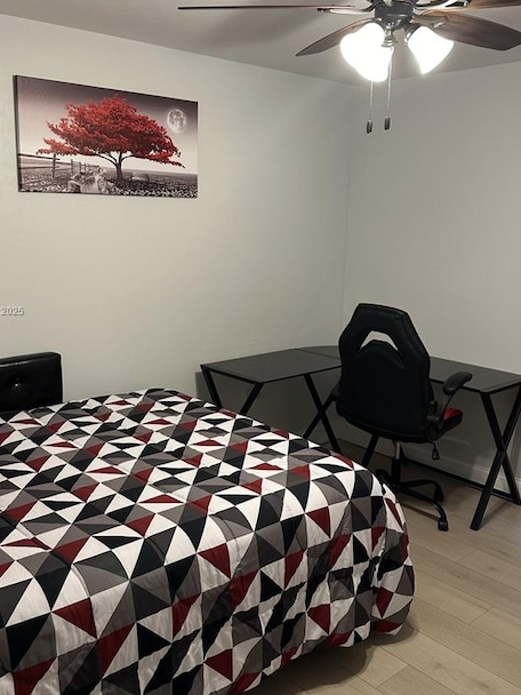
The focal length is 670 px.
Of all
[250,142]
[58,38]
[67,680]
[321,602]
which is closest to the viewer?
[67,680]

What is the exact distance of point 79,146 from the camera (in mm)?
3000

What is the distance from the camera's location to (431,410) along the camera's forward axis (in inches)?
126

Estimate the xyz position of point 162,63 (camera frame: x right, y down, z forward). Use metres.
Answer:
(-0.48, -1.40, 3.21)

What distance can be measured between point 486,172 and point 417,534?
77.2 inches

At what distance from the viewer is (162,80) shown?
3.23 m

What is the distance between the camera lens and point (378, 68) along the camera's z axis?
204cm

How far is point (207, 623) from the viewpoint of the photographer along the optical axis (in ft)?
6.44

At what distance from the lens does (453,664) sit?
243 cm

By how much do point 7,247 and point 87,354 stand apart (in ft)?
2.14

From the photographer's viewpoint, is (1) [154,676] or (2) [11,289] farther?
(2) [11,289]

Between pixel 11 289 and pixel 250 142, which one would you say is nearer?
pixel 11 289

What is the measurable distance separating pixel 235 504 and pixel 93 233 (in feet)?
5.23

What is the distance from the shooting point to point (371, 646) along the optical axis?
8.27 ft

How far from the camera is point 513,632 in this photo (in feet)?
8.60

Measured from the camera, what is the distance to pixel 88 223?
3096 mm

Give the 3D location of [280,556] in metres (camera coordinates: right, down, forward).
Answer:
(0.06, 0.65, 2.13)

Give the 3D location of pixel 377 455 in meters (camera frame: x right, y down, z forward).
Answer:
(0.74, 0.68, 4.31)

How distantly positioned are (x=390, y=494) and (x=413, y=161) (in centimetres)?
225

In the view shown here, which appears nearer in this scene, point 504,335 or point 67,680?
point 67,680

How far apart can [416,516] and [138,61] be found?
267 cm

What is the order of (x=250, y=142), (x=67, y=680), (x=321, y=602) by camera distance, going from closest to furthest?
(x=67, y=680), (x=321, y=602), (x=250, y=142)

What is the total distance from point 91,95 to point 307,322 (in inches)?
77.5
